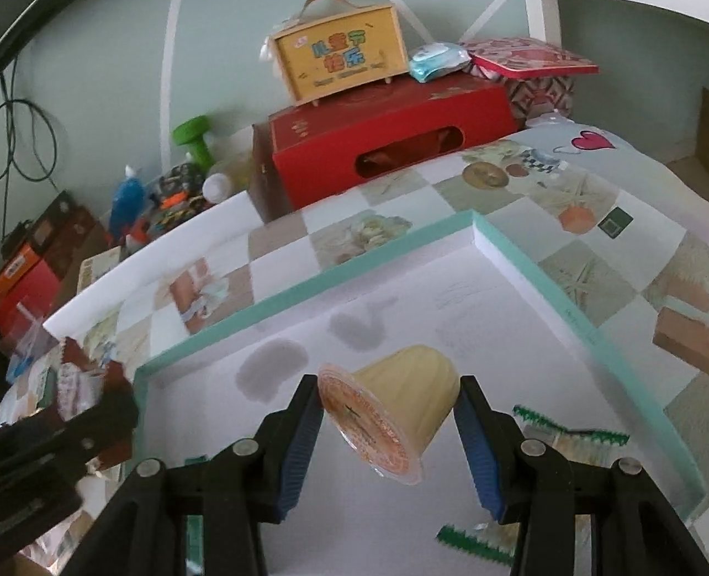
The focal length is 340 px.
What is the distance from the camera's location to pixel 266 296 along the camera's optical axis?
0.277 m

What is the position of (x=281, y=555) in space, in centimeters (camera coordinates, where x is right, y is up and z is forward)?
(-4.3, -14.3, 13.8)

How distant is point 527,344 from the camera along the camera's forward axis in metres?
0.177

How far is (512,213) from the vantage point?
0.253 m

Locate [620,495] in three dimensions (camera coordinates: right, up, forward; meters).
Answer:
(0.058, -0.047, 0.047)

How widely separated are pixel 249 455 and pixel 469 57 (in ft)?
1.830

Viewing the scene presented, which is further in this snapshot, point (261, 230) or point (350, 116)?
point (350, 116)

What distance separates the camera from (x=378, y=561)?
125mm

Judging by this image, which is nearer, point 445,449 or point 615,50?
point 445,449

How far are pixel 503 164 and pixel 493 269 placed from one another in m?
0.144

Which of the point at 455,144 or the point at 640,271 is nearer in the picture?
the point at 640,271

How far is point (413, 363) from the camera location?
4.22 inches

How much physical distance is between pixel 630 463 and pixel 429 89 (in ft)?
1.637

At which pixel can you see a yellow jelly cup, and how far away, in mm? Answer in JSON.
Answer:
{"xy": [401, 402], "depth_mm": 94}

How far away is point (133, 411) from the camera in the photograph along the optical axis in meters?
0.135

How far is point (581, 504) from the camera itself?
2.17 inches

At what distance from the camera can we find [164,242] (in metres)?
0.357

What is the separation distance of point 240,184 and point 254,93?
0.223m
